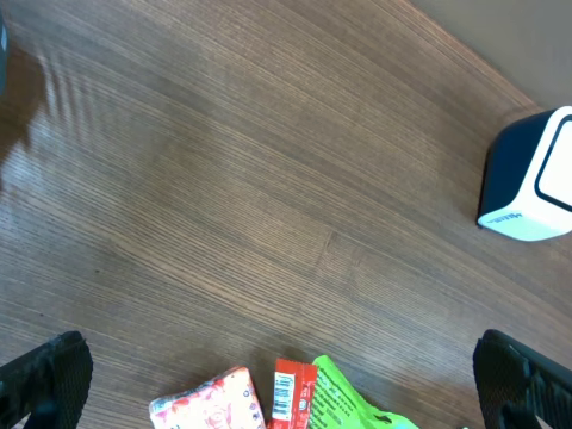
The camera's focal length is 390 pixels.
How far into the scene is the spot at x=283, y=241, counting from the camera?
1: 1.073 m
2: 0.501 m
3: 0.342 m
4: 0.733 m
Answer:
3
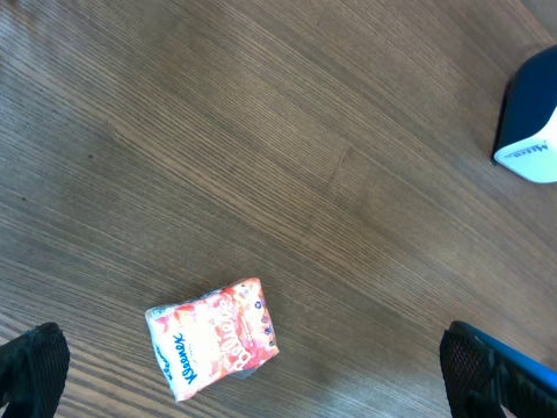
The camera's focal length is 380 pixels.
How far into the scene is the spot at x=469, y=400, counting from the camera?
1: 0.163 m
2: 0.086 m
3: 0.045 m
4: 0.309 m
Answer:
2
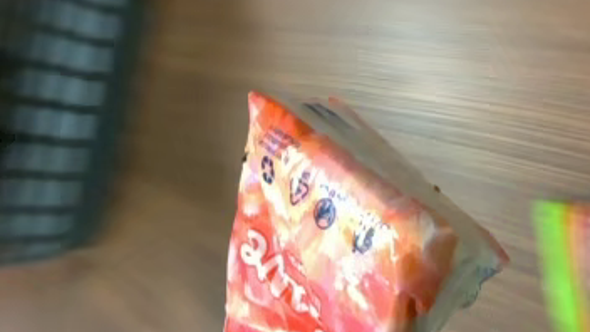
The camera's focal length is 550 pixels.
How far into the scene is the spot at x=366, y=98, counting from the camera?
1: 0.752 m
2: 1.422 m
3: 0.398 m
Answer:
3
